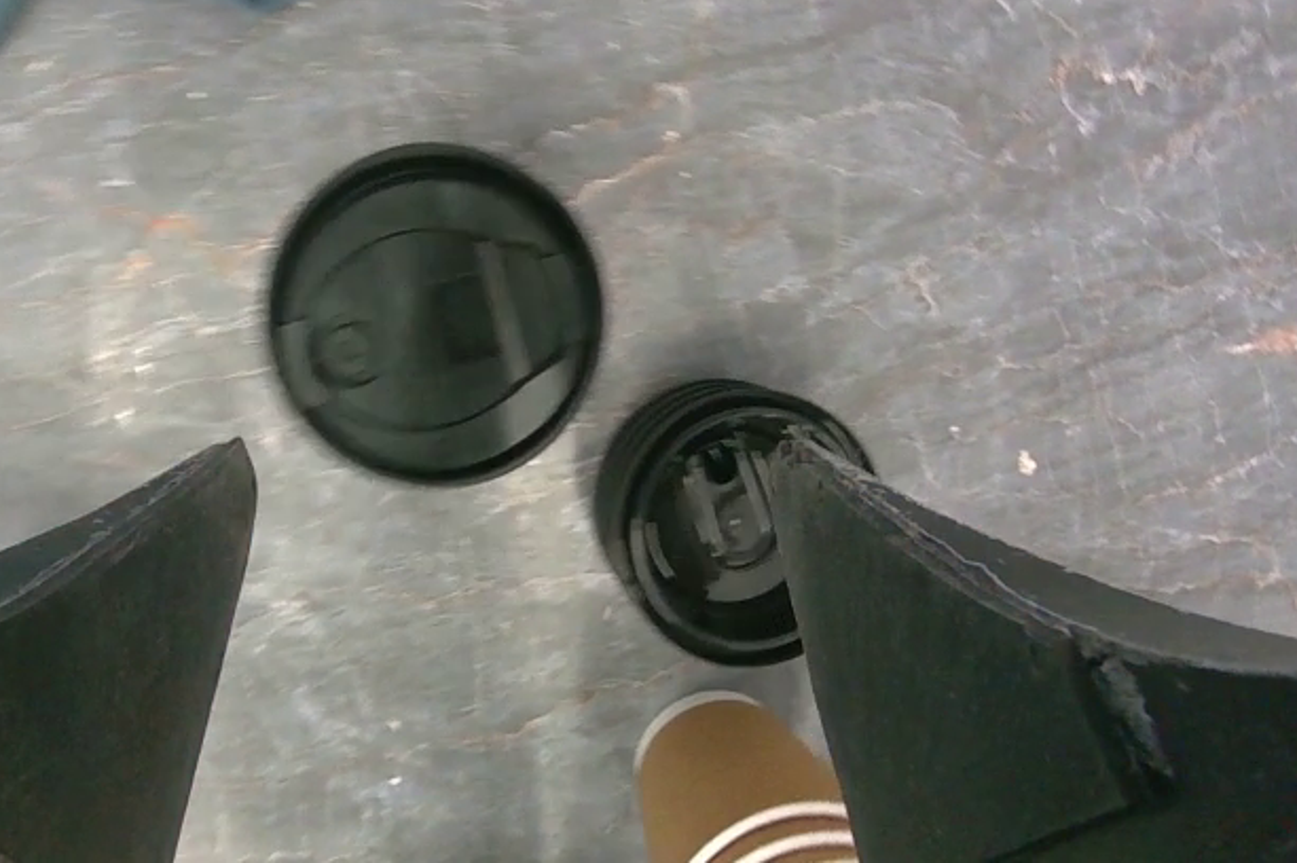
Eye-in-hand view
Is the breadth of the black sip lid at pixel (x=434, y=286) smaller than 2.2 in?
no
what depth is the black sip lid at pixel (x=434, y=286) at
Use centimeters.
22.1 cm
